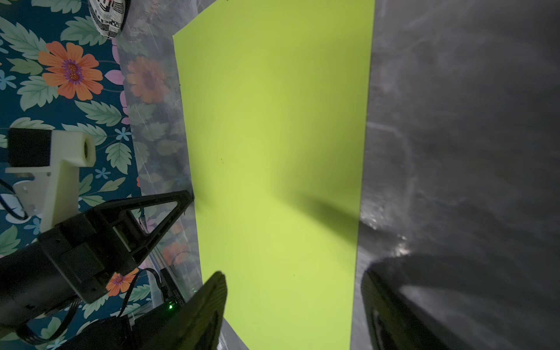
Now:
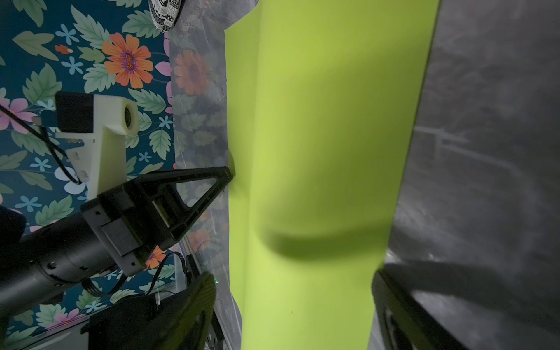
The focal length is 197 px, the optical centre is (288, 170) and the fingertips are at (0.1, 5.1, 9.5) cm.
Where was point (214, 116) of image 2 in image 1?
[178, 124]
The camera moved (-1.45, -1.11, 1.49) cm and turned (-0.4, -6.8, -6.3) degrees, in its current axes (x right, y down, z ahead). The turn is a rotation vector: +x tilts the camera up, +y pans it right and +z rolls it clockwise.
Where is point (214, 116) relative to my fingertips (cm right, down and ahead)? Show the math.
Same point in image 1: (178, 124)
Lens distortion: small
Corrected for the turn = (178, 124) rotated by (0.4, 6.8, 6.3) degrees = (212, 115)
Parallax in x = 212 - 214 = -2 px, too small to triangulate
Estimated depth ≈ 23.1 cm
Right of the camera ≈ -8.7 cm
Down from the camera ≈ -5.9 cm
Offset = (right, down, depth) - fingertips = (-8.7, -5.9, 23.1) - (0.1, 5.1, 9.5) = (-8.8, -11.0, 13.6) cm
Between the fingers? no
